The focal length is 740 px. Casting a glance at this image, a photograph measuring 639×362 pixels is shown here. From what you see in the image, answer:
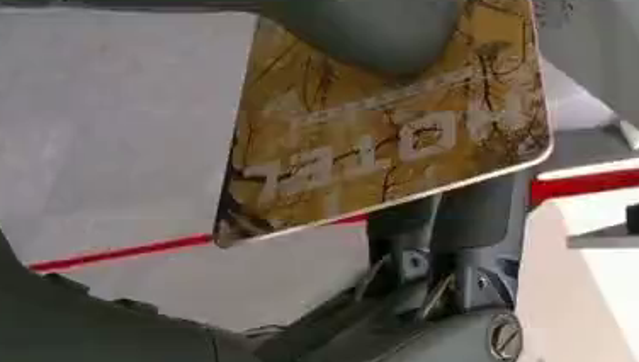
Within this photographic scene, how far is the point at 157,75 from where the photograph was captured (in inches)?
71.99

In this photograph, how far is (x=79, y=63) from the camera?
1741mm

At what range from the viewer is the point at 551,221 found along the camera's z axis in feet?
8.737

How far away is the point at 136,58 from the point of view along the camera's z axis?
69.49 inches

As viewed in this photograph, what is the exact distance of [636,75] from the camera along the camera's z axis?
1.058m

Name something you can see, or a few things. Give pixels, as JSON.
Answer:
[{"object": "gold card", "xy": [396, 128]}]
